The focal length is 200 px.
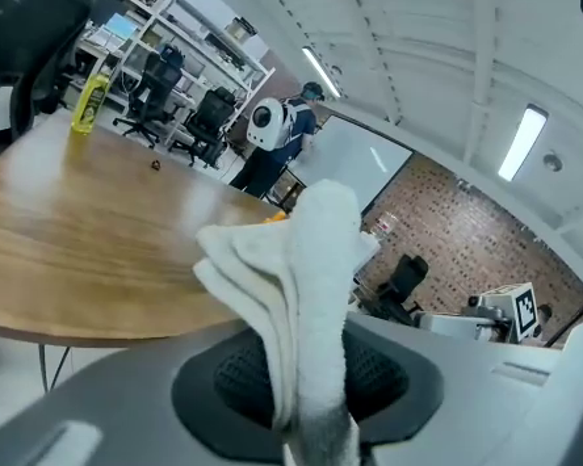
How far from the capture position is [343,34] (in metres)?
2.188

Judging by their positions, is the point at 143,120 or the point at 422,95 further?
the point at 422,95

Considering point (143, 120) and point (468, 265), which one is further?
point (468, 265)

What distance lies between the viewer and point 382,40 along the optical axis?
1808mm

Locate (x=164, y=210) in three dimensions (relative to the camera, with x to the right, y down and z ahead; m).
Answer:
(-0.279, -0.045, 0.397)

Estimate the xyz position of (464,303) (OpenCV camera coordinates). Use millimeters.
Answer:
(2467, 1084, 2224)

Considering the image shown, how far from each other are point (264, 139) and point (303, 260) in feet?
5.414

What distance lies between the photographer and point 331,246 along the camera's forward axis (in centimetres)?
8.7

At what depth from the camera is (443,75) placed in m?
1.643

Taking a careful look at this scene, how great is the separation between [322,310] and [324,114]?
5.291m

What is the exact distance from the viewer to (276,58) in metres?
3.730

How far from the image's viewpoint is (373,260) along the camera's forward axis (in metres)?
3.091

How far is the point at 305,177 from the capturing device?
2201 millimetres

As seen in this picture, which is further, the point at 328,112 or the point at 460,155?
the point at 328,112

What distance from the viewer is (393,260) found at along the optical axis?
9.562 feet

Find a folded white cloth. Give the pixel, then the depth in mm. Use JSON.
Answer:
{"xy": [310, 303], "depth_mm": 87}

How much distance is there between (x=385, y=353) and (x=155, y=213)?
1.474 ft

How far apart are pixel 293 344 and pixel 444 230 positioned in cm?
341.7
